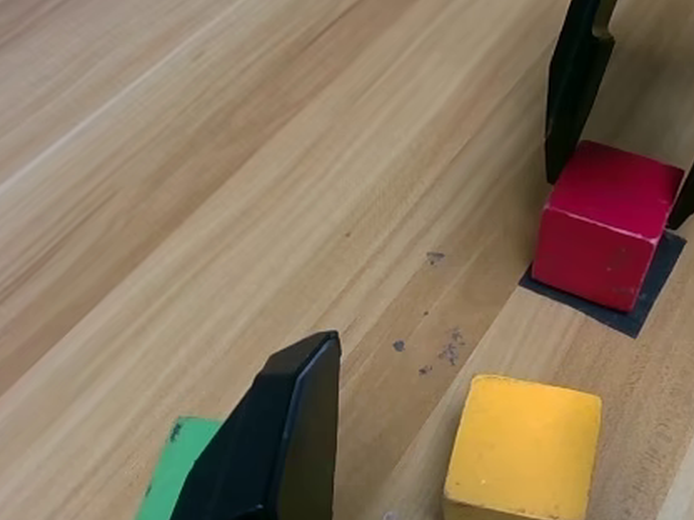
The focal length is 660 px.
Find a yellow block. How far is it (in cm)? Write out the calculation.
Pixel: (524, 464)
Edges: (451, 451), (592, 479)
Apparent span = sqrt((592 - 451)^2 + (479 - 451)^2) = 144 px
True span ≈ 3.9 cm
Depth = focal length * true span / apparent span = 660 * 3.9 / 144 = 17.9 cm
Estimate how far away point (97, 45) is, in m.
0.346
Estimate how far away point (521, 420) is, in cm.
18.5
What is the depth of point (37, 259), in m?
0.270
